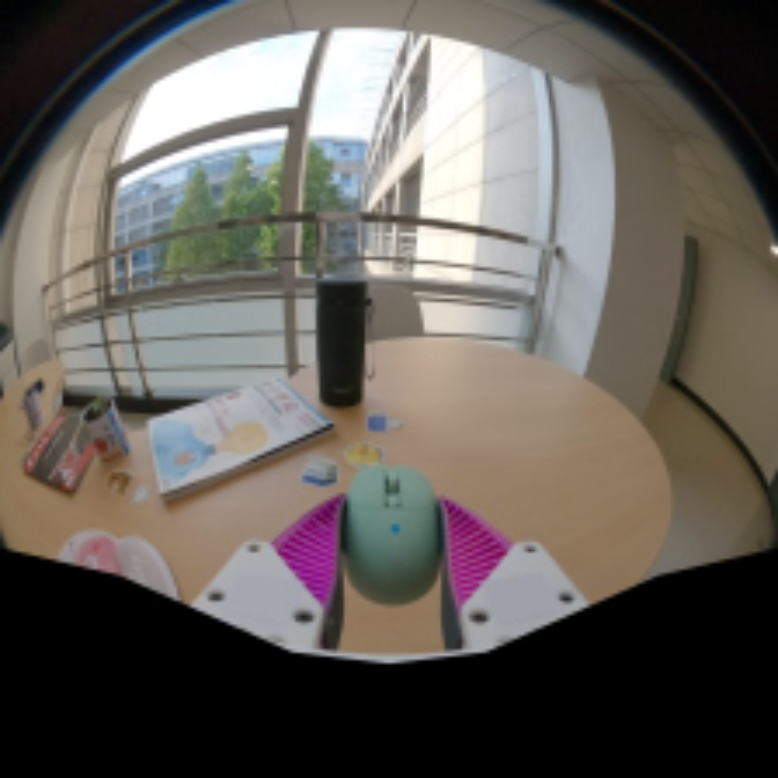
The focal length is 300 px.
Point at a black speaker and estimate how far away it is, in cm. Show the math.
Position in the image: (342, 303)
Edges: (317, 342), (362, 342)
Size in the image = 362 - 317 = 45 px
Physical size ≈ 7.4 cm
Distance = focal length · physical size / size in the image = 300 · 7.4 / 45 = 49.3 cm
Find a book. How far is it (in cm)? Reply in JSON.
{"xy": [199, 442], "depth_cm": 38.5}
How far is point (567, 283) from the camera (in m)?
1.51
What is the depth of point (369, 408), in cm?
53.1
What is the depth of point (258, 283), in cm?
153.0
